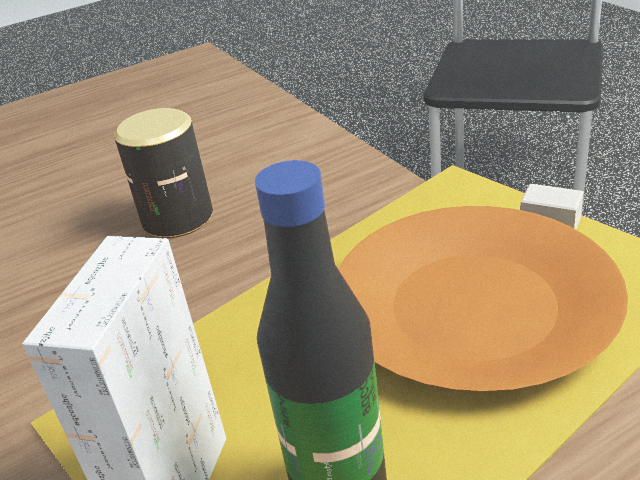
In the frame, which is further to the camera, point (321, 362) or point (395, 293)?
point (395, 293)

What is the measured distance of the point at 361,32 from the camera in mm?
3683

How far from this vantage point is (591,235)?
0.645m

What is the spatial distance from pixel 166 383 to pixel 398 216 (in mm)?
350

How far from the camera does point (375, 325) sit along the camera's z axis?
22.32 inches

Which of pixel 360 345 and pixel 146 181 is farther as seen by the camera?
pixel 146 181

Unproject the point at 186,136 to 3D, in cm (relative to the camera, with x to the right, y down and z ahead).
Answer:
(-12.5, -9.7, 68.3)

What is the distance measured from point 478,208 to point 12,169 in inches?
22.62

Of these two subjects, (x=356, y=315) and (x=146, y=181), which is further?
(x=146, y=181)

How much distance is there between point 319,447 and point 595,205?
2017 mm

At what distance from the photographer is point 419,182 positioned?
758 mm

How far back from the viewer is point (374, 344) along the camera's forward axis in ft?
1.772

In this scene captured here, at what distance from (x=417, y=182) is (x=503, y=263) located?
0.549ft

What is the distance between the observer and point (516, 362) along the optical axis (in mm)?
523

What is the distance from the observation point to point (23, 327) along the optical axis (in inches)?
25.18

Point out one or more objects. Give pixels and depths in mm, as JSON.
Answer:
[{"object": "can", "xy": [164, 172], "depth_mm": 682}, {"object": "bottle", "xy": [315, 338], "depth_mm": 353}]

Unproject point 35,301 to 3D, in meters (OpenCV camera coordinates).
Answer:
(-0.260, 0.056, 0.669)

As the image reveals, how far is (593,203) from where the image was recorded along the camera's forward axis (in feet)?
7.294
